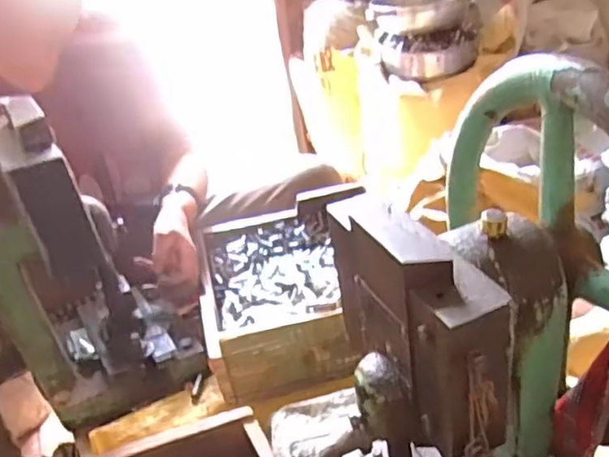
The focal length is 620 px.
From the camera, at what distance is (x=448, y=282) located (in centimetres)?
42.9

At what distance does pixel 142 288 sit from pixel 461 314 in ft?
2.64

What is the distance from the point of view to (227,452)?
0.74m

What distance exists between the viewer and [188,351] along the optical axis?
99.9cm

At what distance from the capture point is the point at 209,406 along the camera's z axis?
0.94 meters

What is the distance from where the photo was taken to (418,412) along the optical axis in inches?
19.12

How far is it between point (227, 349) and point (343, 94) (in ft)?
4.58

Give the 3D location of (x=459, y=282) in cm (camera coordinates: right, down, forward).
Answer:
(11.3, 3.9, 43.9)

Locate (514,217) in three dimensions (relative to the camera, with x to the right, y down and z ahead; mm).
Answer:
(184, -9, 530)

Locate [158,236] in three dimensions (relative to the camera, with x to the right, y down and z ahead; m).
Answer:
(-0.229, 0.024, 1.094)

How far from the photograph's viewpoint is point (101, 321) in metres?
1.05

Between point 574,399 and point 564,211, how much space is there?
0.18 m

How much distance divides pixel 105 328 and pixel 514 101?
0.75m

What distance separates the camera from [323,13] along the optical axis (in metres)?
2.17

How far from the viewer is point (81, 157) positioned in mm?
1246

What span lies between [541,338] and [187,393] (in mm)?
612

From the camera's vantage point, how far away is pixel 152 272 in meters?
1.11

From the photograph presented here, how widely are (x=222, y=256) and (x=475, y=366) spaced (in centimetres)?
89.5
